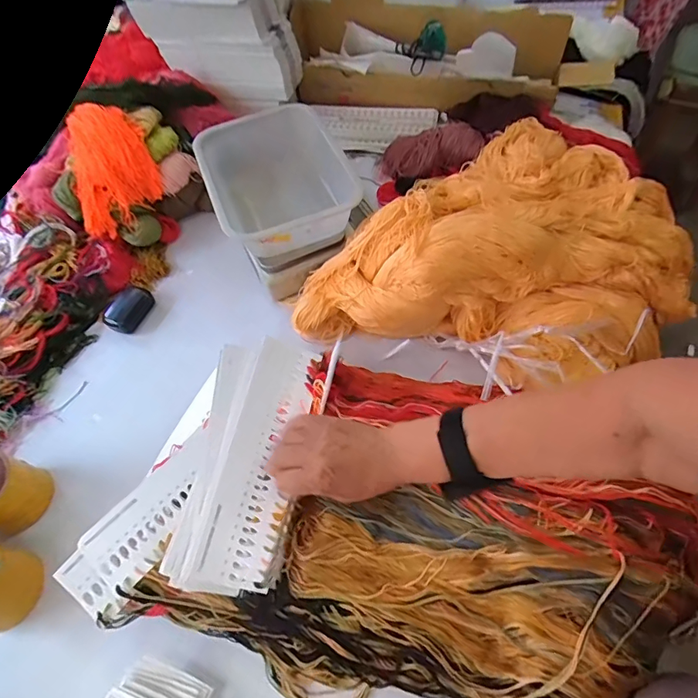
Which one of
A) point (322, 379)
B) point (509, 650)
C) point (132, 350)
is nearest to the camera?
point (509, 650)

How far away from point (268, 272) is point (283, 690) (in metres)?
0.51

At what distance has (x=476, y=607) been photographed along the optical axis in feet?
1.41

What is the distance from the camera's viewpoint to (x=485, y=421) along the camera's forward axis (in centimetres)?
36.9

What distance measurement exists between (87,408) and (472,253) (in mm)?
568

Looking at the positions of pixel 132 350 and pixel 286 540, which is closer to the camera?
pixel 286 540

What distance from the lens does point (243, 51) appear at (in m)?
0.81

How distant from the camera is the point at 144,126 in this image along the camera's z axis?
73.1 centimetres

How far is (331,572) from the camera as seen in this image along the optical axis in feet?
1.45

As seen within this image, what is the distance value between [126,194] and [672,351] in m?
1.58

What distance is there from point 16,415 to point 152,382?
0.18 m

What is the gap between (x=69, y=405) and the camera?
642 mm

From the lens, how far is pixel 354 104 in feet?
3.08

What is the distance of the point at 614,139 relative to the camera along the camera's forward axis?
0.82 meters

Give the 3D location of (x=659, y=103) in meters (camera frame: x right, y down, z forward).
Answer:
(1.117, -0.881, 1.612)

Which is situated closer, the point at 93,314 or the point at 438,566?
the point at 438,566

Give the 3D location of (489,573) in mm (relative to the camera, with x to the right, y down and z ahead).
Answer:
(134, 214, 427)

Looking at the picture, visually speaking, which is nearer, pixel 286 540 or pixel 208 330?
pixel 286 540

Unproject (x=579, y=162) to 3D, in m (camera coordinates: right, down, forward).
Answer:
(0.371, -0.301, 0.723)

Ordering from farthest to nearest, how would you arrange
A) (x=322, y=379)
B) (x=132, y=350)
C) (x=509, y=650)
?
(x=132, y=350) > (x=322, y=379) > (x=509, y=650)

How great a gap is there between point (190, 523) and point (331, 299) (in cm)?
32.5

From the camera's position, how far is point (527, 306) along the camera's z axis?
0.59 metres

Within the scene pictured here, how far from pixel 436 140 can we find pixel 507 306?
1.233 ft
